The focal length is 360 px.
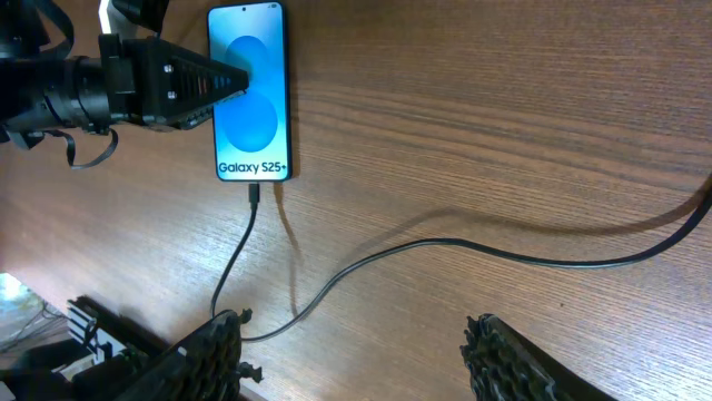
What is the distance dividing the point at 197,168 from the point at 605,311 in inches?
15.59

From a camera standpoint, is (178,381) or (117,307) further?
(117,307)

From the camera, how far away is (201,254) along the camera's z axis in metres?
0.421

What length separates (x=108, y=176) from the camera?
0.504 meters

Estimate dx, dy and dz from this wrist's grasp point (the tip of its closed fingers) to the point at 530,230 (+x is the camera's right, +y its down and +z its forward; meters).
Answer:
(0.121, -0.014, 0.150)

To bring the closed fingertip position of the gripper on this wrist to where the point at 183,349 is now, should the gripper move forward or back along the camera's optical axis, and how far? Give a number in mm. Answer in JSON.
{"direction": "back", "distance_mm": 23}

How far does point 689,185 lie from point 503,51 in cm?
13.3

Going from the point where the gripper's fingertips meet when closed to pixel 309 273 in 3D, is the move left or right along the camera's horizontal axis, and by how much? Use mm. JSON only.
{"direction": "left", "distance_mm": 41}

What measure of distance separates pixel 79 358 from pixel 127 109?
45.9cm

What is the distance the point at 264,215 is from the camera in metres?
0.364

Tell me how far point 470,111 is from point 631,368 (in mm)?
193

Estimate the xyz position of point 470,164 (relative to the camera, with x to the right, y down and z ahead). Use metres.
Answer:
(0.084, -0.025, 0.259)

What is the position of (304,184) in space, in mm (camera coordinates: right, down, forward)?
(-45, -14, 335)

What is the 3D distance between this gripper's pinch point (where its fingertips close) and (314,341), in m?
0.277

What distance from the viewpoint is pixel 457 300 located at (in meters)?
0.274

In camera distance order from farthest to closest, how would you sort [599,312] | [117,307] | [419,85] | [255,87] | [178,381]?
[117,307] → [255,87] → [419,85] → [599,312] → [178,381]

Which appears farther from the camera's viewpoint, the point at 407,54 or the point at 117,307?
the point at 117,307

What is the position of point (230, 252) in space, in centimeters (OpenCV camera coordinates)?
(-13.3, 5.8, 39.5)

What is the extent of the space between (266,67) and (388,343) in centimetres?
26.8

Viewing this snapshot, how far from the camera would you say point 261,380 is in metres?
0.391

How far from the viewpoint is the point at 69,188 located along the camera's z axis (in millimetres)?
567

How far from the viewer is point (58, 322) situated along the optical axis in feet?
6.811

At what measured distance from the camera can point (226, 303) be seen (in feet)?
1.342

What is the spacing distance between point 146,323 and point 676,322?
1.864ft

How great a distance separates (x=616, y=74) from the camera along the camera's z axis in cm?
21.2

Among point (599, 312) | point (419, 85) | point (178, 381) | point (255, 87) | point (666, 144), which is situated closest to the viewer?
point (178, 381)

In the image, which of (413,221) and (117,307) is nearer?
(413,221)
